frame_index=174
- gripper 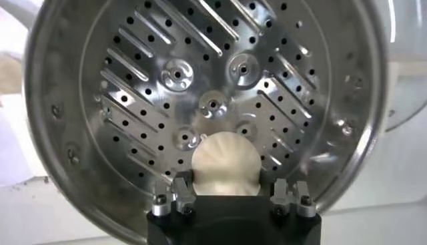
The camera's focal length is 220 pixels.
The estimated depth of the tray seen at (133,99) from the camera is 23 centimeters.
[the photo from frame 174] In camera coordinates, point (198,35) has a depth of 22 centimeters.
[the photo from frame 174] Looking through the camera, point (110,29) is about 21 centimeters away.
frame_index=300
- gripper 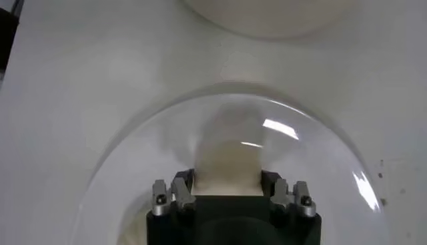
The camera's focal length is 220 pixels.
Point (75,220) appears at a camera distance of 23 centimeters.
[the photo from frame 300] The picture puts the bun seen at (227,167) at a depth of 26 centimeters.
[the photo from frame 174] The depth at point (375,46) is 19 centimeters.
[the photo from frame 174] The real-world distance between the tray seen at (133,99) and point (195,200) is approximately 13 centimeters.
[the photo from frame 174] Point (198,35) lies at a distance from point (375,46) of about 16 centimeters.
